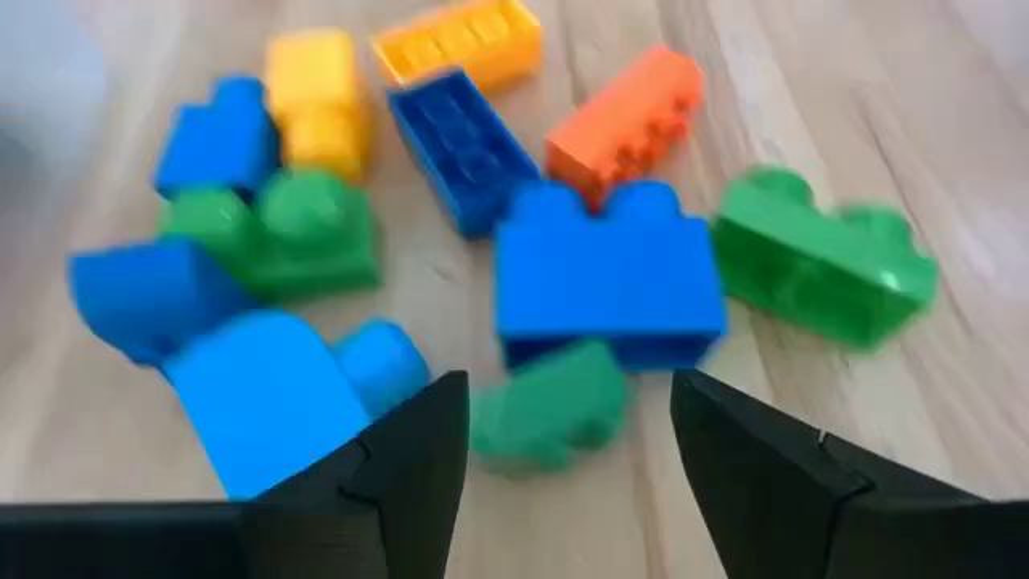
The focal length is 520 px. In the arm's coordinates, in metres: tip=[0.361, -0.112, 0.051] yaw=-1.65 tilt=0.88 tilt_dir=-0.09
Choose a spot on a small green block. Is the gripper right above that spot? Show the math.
Small green block: at (547, 414)
Going straight down, the gripper lands at: (555, 432)
Offset right in the picture ≈ -0.001 m
Offset up in the picture ≈ 0.005 m
Picture right, in the arm's axes = (cos(yaw), sin(yaw)) = (cos(-1.65), sin(-1.65)) = (-0.079, -0.997)
Picture up, in the arm's axes = (-sin(yaw), cos(yaw)) = (0.997, -0.079)
Move = offset right * picture right + offset up * picture up = -0.001 * (-0.079, -0.997) + 0.005 * (0.997, -0.079) = (0.005, 0.001) m
Target = tip + move = (0.361, -0.112) + (0.005, 0.001) = (0.366, -0.111) m
Length of the move = sqrt(0.005^2 + 0.001^2) = 0.005 m
Lined up (within 0.02 m)? 0.005 < 0.02, so yes
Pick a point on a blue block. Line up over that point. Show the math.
Blue block: at (608, 277)
Going straight down, the gripper lands at: (555, 432)
Offset right in the picture ≈ 0.017 m
Offset up in the picture ≈ 0.046 m
Picture right, in the arm's axes = (cos(yaw), sin(yaw)) = (cos(-1.65), sin(-1.65)) = (-0.079, -0.997)
Picture up, in the arm's axes = (-sin(yaw), cos(yaw)) = (0.997, -0.079)
Move = offset right * picture right + offset up * picture up = 0.017 * (-0.079, -0.997) + 0.046 * (0.997, -0.079) = (0.045, -0.021) m
Target = tip + move = (0.361, -0.112) + (0.045, -0.021) = (0.406, -0.133) m
Length of the move = sqrt(0.045^2 + (-0.021)^2) = 0.050 m
Already lined up (within 0.02 m)? 0.050 >= 0.02, so no
